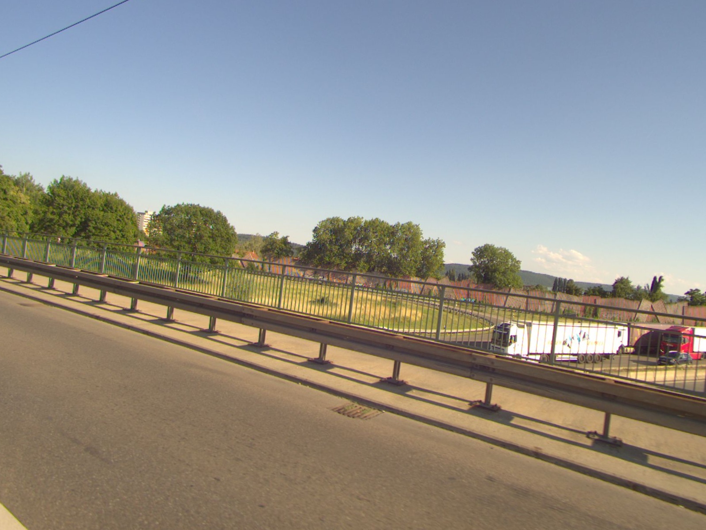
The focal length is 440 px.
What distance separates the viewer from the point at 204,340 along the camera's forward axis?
7.77 metres

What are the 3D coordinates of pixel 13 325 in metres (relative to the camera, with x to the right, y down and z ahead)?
(-5.70, 0.99, 7.59)

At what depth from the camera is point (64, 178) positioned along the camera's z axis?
74.9 metres

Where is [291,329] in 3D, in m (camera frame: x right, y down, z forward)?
(-0.97, 0.97, 6.84)

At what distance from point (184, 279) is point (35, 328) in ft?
22.4

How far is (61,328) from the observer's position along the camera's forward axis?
25.7ft

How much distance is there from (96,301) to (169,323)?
3302mm

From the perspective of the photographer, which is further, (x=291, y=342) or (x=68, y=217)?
(x=68, y=217)

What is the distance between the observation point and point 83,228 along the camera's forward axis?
7653 centimetres

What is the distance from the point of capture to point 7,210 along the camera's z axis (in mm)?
46866

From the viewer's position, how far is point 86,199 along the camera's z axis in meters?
74.0

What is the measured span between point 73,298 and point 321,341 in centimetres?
800

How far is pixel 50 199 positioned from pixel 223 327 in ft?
271

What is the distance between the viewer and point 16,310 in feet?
29.7

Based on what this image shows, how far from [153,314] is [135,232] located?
80123 mm

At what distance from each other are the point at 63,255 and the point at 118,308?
1135 centimetres

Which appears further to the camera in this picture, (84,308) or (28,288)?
(28,288)

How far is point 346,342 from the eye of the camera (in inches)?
245

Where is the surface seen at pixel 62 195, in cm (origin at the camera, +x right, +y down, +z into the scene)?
(-4640, -1059, 7233)

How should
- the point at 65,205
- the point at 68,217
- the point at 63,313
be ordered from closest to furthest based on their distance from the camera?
the point at 63,313 < the point at 68,217 < the point at 65,205

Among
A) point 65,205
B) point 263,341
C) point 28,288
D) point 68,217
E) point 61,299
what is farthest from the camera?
point 65,205

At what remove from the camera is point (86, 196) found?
7514 centimetres
